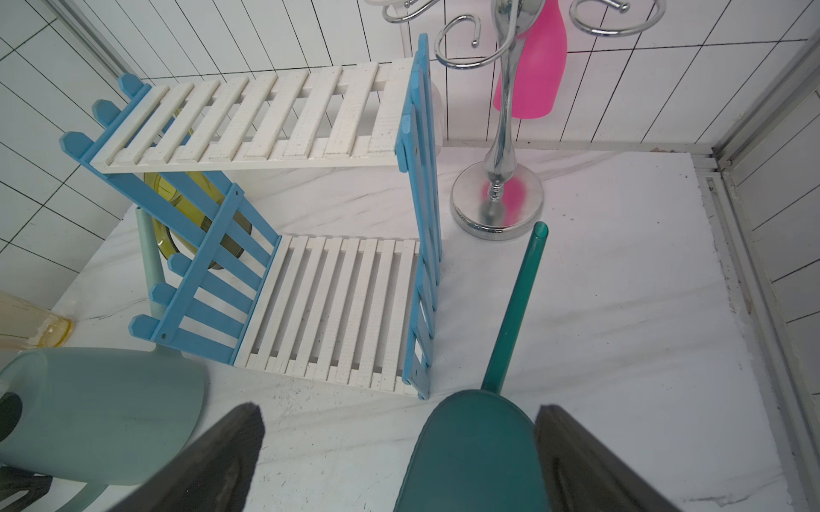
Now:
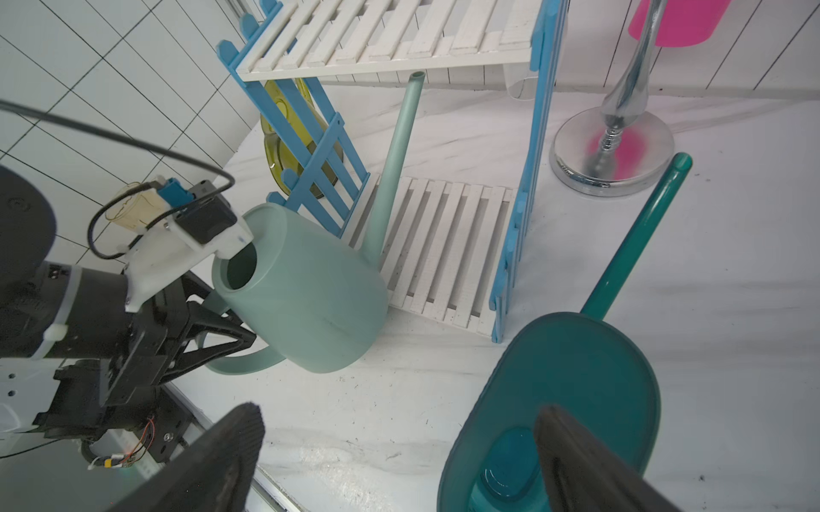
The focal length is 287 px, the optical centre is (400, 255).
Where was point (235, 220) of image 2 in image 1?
moved
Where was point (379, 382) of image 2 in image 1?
[308, 472]
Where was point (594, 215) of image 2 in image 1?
[493, 258]
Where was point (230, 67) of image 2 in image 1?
[82, 160]
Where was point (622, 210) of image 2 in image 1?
[513, 251]
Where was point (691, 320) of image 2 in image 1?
[578, 344]
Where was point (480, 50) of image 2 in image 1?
[352, 155]
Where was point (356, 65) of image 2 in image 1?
[232, 163]
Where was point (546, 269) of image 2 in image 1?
[460, 315]
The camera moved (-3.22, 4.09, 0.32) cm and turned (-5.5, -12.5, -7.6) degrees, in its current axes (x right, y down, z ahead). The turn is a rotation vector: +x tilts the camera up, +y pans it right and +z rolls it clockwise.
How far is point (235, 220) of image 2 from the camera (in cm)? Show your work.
Same point in image 1: it moved, so can't triangulate
Estimated depth ≈ 23.2 cm
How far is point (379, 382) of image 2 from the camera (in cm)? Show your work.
Same point in image 1: (308, 472)
Lens distortion: small, but non-square pixels can throw off triangulation
Estimated depth ≈ 39.0 cm
